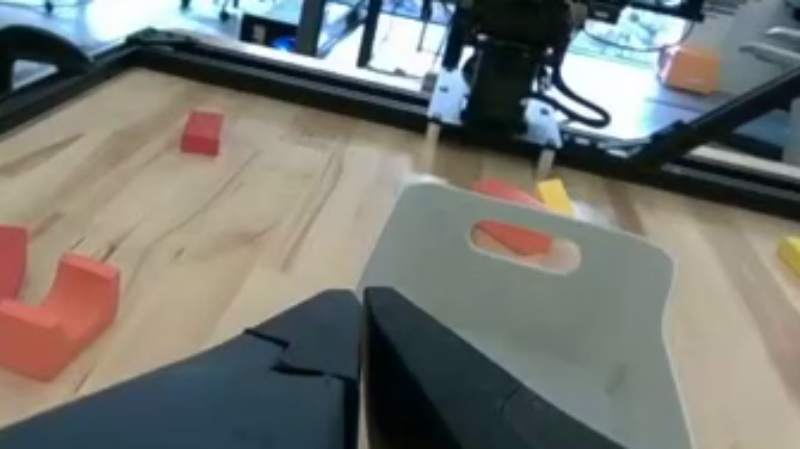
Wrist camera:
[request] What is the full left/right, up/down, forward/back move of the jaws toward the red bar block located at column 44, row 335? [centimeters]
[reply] Left by 11.7 cm, down by 12.0 cm, forward by 19.8 cm.
